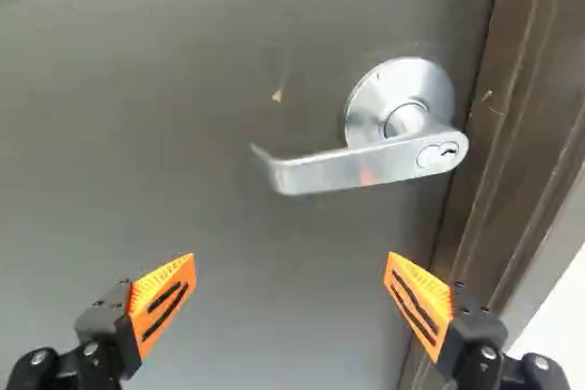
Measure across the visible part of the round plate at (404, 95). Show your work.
True span ≈ 8.0 cm
Endpoints: (345, 111), (451, 83)
Apparent span = √((451 − 345)² + (111 − 83)²) = 110 px
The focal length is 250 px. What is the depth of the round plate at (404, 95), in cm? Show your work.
Depth = focal length × true span / apparent span = 250 × 8.0 / 110 = 18.2 cm
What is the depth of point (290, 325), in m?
0.34
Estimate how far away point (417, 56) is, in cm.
18.1
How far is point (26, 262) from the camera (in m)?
0.25
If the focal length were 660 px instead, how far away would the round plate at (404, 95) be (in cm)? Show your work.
Depth = focal length × true span / apparent span = 660 × 8.0 / 110 = 48.0 cm
